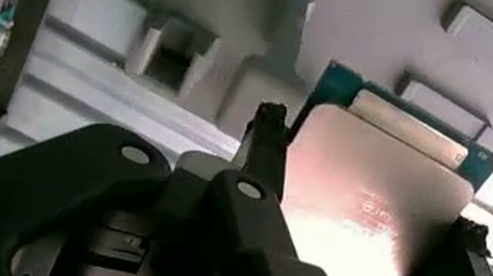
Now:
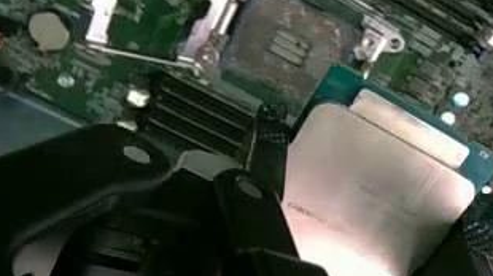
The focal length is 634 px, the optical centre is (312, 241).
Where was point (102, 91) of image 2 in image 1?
out of view
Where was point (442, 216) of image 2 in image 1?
moved
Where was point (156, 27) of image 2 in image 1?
out of view
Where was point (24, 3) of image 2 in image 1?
out of view
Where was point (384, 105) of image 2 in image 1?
moved
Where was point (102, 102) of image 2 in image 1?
out of view
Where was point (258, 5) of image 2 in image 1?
out of view
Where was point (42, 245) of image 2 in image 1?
on the gripper
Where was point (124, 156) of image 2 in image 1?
on the gripper
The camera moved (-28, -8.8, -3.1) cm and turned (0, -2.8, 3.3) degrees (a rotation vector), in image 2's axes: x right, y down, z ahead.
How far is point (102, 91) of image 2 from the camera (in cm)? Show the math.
Match in image 1: out of view, so can't triangulate
Depth by eye ≈ 34.5 cm
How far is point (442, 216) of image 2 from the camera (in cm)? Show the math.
Match in image 1: it moved, so can't triangulate
Depth by eye ≈ 14.5 cm
